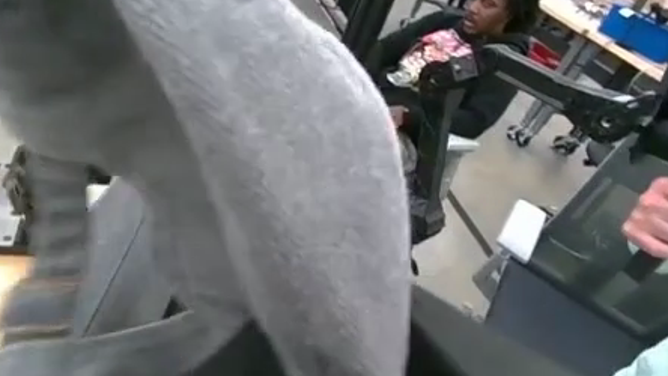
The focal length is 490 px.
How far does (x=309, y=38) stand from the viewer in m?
0.076

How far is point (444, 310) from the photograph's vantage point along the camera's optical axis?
0.083 m

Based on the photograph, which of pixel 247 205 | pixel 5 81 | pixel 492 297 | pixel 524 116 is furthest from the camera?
pixel 524 116

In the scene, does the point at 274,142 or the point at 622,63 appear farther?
the point at 622,63

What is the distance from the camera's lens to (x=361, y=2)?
1.985 ft

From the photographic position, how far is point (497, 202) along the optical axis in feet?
10.394

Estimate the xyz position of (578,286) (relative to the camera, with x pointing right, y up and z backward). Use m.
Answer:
(0.810, -0.329, -1.678)

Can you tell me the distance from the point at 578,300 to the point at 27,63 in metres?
1.862

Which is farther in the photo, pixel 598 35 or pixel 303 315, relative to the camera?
pixel 598 35

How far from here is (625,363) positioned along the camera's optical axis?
152.3 centimetres

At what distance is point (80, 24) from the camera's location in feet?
0.294

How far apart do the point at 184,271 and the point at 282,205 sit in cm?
4.4

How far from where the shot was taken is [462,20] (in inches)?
71.19

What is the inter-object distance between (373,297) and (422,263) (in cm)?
240.1

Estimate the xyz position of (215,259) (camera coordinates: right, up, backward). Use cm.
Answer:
(-2.5, -1.5, -9.9)

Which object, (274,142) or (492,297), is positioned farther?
(492,297)

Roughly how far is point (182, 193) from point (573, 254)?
191.7cm

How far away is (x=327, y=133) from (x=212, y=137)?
0.017 meters

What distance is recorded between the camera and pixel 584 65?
3.656 m

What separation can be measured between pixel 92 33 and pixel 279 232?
0.057 metres

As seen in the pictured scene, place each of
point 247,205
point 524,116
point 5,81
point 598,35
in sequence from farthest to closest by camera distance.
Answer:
point 524,116, point 598,35, point 5,81, point 247,205

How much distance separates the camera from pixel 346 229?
73 mm

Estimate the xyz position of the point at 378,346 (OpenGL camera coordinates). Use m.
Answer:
(0.006, -0.023, -0.071)
